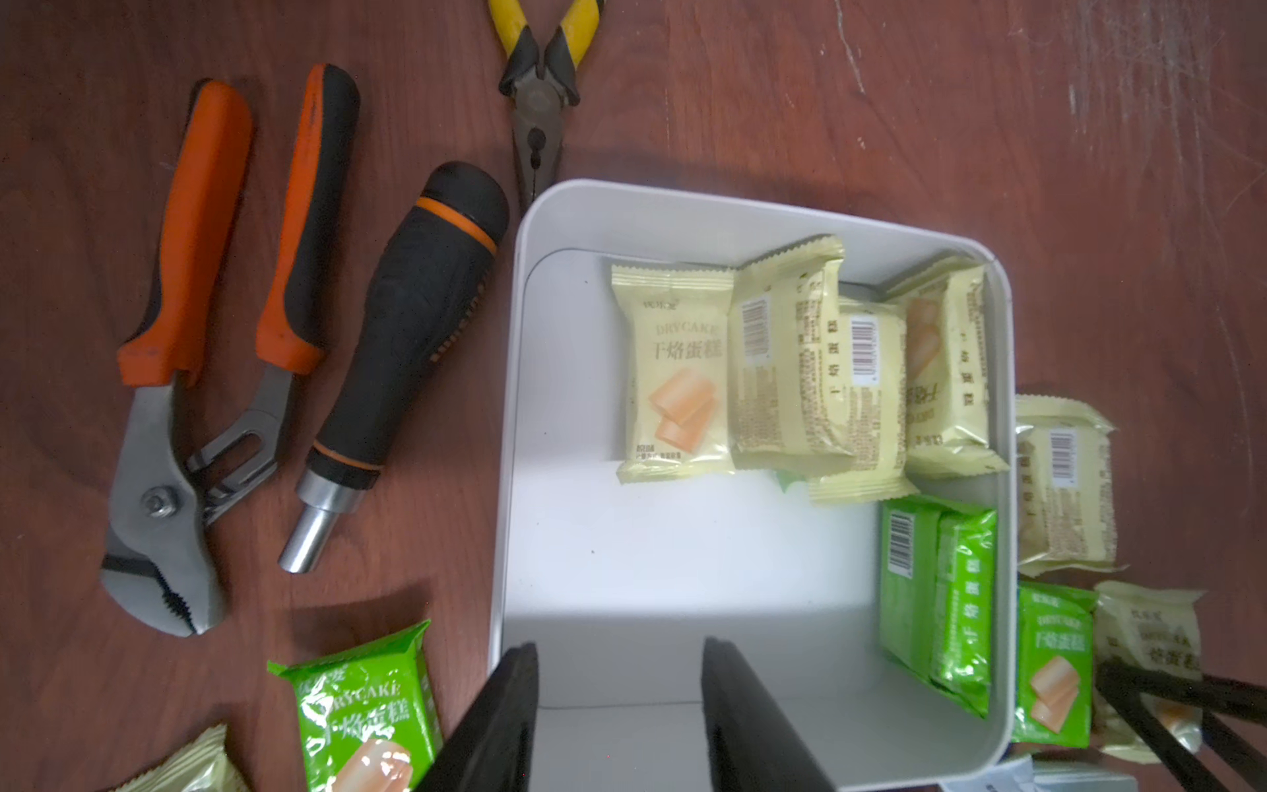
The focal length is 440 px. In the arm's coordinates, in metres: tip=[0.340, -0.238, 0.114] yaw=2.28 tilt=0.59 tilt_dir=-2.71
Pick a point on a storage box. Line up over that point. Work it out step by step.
Storage box: pixel (631, 570)
Going straight down, the gripper lands at: (585, 550)
Offset right in the image ~ 0.020 m
Offset up in the image ~ -0.009 m
Image right, in the arm's axes = (cos(yaw), sin(yaw)) = (cos(2.28), sin(2.28)) = (-0.651, 0.759)
Image up, in the arm's axes = (-sin(yaw), cos(yaw)) = (-0.759, -0.651)
Move = offset right * image right + offset up * image up = 0.020 * (-0.651, 0.759) + (-0.009) * (-0.759, -0.651) = (-0.006, 0.021) m
New position = tip + move = (0.340, -0.238) + (-0.006, 0.021) = (0.334, -0.217) m
Distance to move = sqrt((-0.006)**2 + 0.021**2) = 0.022 m
Lined up to begin with (within 0.02 m)? 0.022 >= 0.02, so no
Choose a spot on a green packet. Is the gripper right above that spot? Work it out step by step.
Green packet: pixel (363, 691)
Going straight down, the gripper lands at: (585, 550)
Offset right in the image ~ -0.083 m
Offset up in the image ~ -0.040 m
Image right, in the arm's axes = (cos(yaw), sin(yaw)) = (cos(2.28), sin(2.28)) = (-0.651, 0.759)
Image up, in the arm's axes = (-sin(yaw), cos(yaw)) = (-0.759, -0.651)
Move = offset right * image right + offset up * image up = -0.083 * (-0.651, 0.759) + (-0.040) * (-0.759, -0.651) = (0.084, -0.037) m
New position = tip + move = (0.340, -0.238) + (0.084, -0.037) = (0.424, -0.275) m
Distance to move = sqrt(0.084**2 + (-0.037)**2) = 0.092 m
Lined up (within 0.02 m)? 0.092 >= 0.02, so no
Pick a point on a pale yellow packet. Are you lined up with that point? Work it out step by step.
Pale yellow packet: pixel (675, 303)
Going straight down, the gripper lands at: (585, 550)
Offset right in the image ~ 0.038 m
Offset up in the image ~ 0.101 m
Image right, in the arm's axes = (cos(yaw), sin(yaw)) = (cos(2.28), sin(2.28)) = (-0.651, 0.759)
Image up, in the arm's axes = (-sin(yaw), cos(yaw)) = (-0.759, -0.651)
Move = offset right * image right + offset up * image up = 0.038 * (-0.651, 0.759) + 0.101 * (-0.759, -0.651) = (-0.101, -0.037) m
New position = tip + move = (0.340, -0.238) + (-0.101, -0.037) = (0.239, -0.275) m
Distance to move = sqrt((-0.101)**2 + (-0.037)**2) = 0.108 m
Lined up (within 0.02 m)? 0.108 >= 0.02, so no
